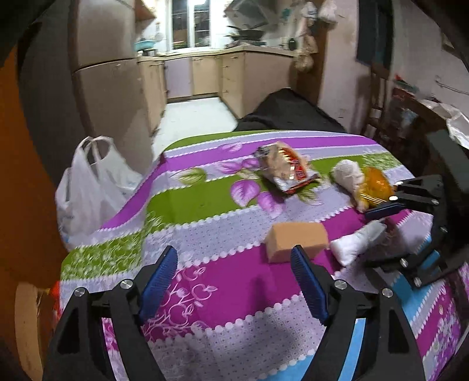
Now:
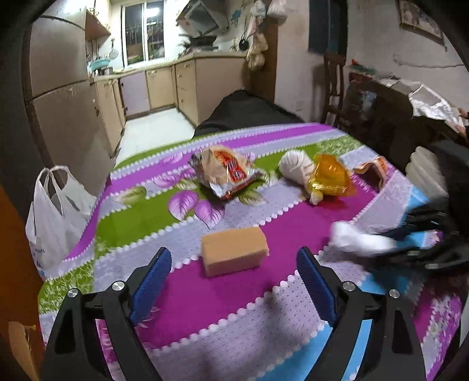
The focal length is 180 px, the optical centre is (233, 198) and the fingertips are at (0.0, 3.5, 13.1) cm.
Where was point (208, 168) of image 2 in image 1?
[273, 162]
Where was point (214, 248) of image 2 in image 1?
[282, 236]
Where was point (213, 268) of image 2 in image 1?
[277, 255]
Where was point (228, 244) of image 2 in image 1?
[298, 235]
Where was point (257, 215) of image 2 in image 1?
[313, 214]
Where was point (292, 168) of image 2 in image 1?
[346, 176]
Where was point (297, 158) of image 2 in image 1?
[351, 167]
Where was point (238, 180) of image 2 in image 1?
[300, 178]
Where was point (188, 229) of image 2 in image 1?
[251, 216]
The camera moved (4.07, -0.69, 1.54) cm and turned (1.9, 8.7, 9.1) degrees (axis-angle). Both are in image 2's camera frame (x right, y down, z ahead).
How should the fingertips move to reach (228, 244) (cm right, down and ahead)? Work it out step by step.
In image 1: (298, 235)
Lens distortion: too large to triangulate
Estimated depth ≈ 14.0 cm
Right of the camera = (x - centre x) × depth / focal length = (228 - 233) × 14.0 / 180 = -0.4 cm
Down from the camera = (y - centre y) × depth / focal length = (244 - 198) × 14.0 / 180 = 3.6 cm
From the fingertips = (right, down, depth) - fingertips = (-0.4, 3.6, 14.0) - (0.0, 3.5, 13.1) = (-0.4, 0.1, 0.9) cm
Between the fingers? maybe
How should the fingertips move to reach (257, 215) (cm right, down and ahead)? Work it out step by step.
In image 1: (313, 214)
Lens distortion: too large to triangulate
Estimated depth ≈ 20.0 cm
Right of the camera = (x - centre x) × depth / focal length = (257 - 233) × 20.0 / 180 = 2.7 cm
Down from the camera = (y - centre y) × depth / focal length = (215 - 198) × 20.0 / 180 = 1.9 cm
From the fingertips = (right, down, depth) - fingertips = (2.7, 1.9, 20.0) - (0.0, 3.5, 13.1) = (2.7, -1.6, 6.9) cm
Between the fingers? no
